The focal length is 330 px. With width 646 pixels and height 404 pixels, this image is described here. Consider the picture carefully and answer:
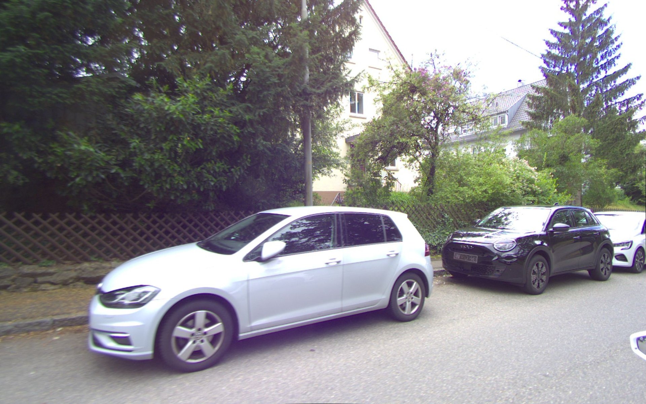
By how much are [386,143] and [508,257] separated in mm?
5555

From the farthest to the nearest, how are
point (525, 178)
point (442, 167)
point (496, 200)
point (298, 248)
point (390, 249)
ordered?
point (525, 178)
point (442, 167)
point (496, 200)
point (390, 249)
point (298, 248)

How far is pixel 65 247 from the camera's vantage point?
5.42 metres

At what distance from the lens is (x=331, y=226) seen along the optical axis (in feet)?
12.7

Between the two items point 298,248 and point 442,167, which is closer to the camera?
point 298,248

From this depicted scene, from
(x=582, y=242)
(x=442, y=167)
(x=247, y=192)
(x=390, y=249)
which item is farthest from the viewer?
(x=442, y=167)

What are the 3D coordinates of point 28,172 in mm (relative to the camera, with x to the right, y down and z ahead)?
(-4789, -500, 5347)

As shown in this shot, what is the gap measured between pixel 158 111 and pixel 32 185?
301cm

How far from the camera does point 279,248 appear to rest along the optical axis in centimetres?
336

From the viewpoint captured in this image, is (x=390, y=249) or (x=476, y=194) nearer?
(x=390, y=249)

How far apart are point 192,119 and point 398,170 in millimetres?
16671

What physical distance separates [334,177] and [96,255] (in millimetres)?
13810

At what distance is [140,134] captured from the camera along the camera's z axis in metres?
5.43

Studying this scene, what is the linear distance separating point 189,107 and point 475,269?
5563 millimetres

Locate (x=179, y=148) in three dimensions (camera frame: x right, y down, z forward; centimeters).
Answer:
(-238, -87, 539)

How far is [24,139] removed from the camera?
467 cm

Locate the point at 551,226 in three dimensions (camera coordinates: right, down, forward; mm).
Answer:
(4199, 400, 6161)

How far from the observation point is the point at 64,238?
5261 millimetres

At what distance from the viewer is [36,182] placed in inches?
231

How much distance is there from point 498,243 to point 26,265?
749 cm

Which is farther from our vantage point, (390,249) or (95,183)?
(95,183)

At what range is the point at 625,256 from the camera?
7.85m

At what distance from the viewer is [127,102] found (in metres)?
5.52
